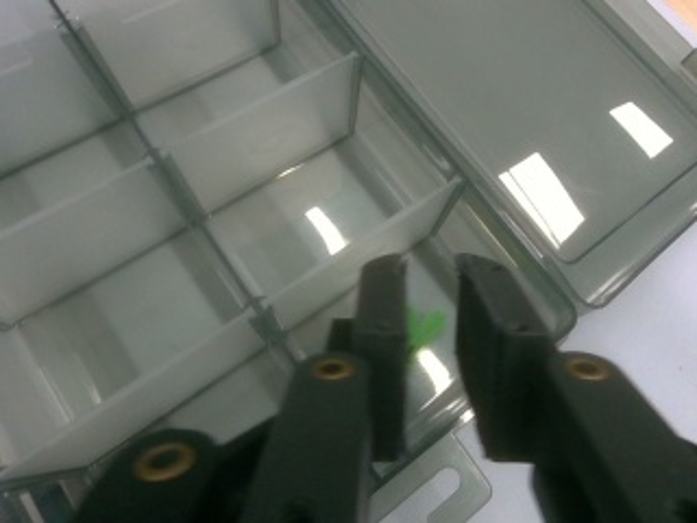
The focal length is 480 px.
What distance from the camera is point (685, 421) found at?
0.15 m

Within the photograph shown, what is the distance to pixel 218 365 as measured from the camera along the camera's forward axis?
0.12 m

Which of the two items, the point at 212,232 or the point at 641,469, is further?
the point at 212,232

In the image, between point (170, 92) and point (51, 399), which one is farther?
point (170, 92)

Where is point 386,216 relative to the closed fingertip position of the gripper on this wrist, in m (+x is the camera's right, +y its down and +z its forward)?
(-0.004, -0.022, 0.053)

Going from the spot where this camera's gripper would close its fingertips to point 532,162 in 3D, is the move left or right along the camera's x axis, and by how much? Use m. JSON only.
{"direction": "right", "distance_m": 0.051}

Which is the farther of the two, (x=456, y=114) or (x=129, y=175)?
(x=456, y=114)

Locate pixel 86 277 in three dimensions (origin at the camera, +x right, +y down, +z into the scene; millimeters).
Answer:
(-78, 5, 149)

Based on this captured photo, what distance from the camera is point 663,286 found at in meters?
0.16

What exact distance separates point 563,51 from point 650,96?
0.04 m

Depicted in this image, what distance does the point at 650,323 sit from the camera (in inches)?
6.26

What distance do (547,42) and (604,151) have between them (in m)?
0.05

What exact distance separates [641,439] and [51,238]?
0.13 meters

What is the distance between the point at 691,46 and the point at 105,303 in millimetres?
243

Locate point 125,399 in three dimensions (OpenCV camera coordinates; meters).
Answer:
(-0.043, 0.027, 0.096)

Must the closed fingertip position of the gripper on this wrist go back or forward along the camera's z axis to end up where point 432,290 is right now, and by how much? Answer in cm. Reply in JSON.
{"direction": "forward", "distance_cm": 4.6}

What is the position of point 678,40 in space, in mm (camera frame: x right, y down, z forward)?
(139, -93, 188)

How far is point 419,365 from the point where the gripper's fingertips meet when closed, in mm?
45

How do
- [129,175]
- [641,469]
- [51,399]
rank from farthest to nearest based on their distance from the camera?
[51,399] > [129,175] > [641,469]

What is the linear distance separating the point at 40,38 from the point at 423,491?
19.7cm

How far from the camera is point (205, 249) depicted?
158 millimetres

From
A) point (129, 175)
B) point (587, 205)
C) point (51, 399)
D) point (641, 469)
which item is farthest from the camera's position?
point (587, 205)

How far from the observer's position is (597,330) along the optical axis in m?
0.16

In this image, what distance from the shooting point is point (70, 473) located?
0.350ft

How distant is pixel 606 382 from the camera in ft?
0.20

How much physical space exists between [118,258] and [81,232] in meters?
0.02

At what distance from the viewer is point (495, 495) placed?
14.0 cm
